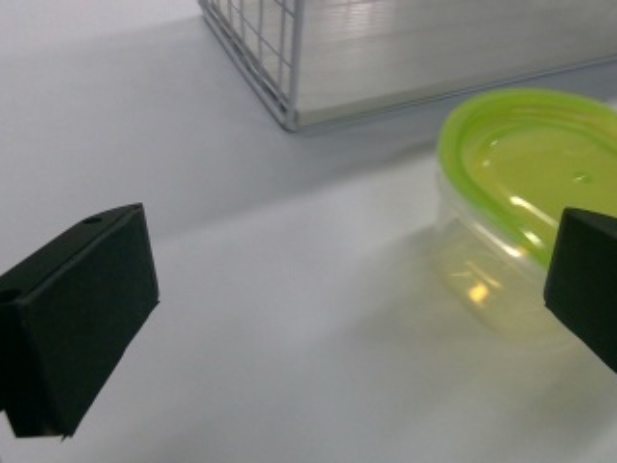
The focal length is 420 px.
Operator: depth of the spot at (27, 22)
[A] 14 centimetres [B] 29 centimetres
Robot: [B] 29 centimetres
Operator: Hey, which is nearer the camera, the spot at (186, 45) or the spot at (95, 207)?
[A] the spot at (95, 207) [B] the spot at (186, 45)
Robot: [A] the spot at (95, 207)
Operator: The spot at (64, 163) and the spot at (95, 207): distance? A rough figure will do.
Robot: 4 centimetres.
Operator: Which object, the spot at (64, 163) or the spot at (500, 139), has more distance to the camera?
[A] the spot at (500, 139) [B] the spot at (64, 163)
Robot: [B] the spot at (64, 163)
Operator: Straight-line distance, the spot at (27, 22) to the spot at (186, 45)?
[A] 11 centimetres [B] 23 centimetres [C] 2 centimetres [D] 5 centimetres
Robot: [A] 11 centimetres
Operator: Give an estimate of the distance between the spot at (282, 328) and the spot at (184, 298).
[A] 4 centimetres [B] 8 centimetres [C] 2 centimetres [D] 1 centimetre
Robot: [A] 4 centimetres
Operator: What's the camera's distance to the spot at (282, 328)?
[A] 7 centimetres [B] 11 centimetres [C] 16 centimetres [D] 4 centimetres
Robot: [C] 16 centimetres
